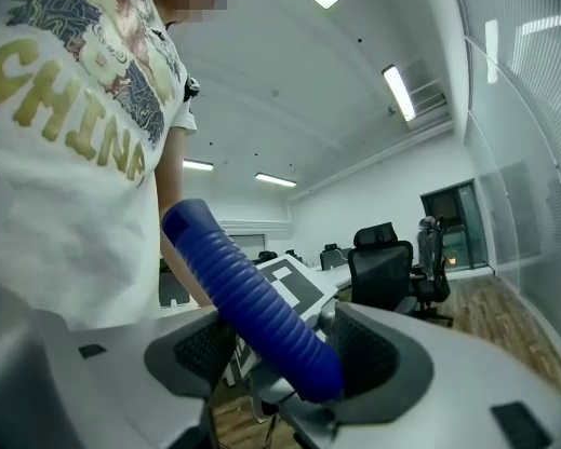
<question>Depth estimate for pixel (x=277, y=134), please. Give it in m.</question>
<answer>3.401</answer>
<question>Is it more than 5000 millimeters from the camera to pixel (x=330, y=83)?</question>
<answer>no</answer>
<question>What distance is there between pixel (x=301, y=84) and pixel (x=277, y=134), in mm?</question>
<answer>1259</answer>
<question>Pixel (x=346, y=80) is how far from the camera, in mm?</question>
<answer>2182</answer>
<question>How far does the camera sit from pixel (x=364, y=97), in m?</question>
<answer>2.515</answer>
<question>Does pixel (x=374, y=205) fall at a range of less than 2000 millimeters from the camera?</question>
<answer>no</answer>
